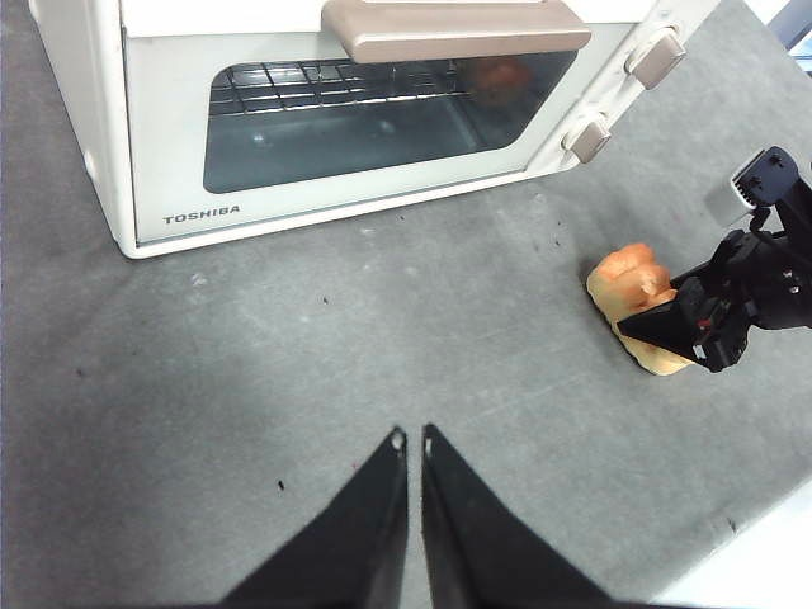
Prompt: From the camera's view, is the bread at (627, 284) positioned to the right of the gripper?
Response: Yes.

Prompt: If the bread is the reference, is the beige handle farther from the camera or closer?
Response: Closer.

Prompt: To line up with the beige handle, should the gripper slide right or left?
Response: Left.

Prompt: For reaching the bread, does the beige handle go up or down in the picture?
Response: Down.

